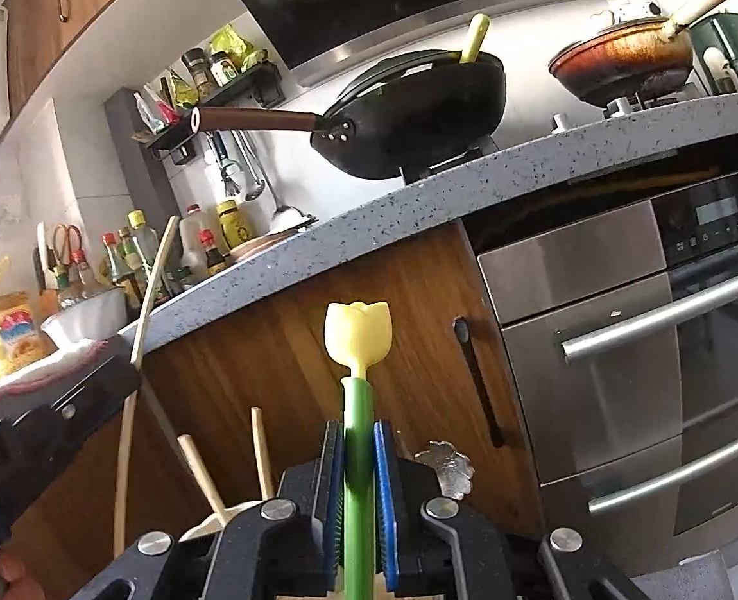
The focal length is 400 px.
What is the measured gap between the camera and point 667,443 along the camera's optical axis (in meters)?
0.359

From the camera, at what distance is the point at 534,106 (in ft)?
2.644

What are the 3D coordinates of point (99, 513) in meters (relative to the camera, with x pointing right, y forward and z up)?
(-0.328, 0.343, -0.250)

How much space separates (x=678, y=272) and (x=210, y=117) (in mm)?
548

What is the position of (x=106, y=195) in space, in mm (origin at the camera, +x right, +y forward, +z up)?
(-711, 885, 306)

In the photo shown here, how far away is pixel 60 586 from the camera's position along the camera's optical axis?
241 mm

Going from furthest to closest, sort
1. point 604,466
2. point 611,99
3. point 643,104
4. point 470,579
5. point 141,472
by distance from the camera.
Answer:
point 611,99, point 643,104, point 141,472, point 604,466, point 470,579

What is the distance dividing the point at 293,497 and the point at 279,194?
0.980 m

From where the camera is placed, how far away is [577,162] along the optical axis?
0.303m

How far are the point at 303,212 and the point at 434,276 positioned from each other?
67.2cm

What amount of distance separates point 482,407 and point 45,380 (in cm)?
48.3

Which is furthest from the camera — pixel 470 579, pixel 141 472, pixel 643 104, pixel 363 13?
pixel 363 13

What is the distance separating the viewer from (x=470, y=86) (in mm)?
498

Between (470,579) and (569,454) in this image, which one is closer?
(470,579)

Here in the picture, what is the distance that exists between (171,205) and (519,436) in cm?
104.6

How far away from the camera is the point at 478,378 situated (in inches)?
14.84

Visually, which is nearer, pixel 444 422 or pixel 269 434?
pixel 444 422

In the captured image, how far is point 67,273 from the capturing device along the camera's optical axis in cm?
72.2

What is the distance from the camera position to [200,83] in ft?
2.744

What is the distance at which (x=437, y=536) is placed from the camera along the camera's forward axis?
0.229 feet

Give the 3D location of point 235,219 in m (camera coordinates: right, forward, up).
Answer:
(-0.338, 0.956, 0.211)

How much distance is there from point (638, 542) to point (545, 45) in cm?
104.4
